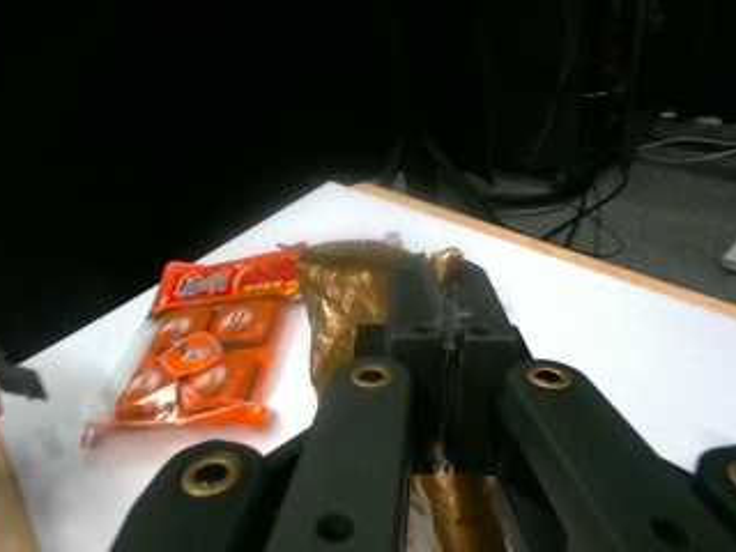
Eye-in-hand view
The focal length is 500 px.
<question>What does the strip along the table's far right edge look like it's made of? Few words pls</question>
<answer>Wood, by the look of it</answer>
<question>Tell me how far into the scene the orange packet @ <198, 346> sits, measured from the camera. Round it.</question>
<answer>49 cm.</answer>
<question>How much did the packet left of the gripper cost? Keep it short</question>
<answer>Can't tell from the photo</answer>
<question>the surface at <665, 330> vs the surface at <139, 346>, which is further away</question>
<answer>The surface at <139, 346>.</answer>
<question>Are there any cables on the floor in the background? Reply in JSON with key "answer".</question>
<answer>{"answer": "yes"}</answer>
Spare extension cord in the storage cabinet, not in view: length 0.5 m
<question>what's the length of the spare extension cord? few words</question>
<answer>0.5 m</answer>
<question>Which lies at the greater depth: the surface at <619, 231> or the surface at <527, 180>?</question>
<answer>The surface at <527, 180>.</answer>
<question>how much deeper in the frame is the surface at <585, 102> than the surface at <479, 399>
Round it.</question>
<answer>149 cm.</answer>
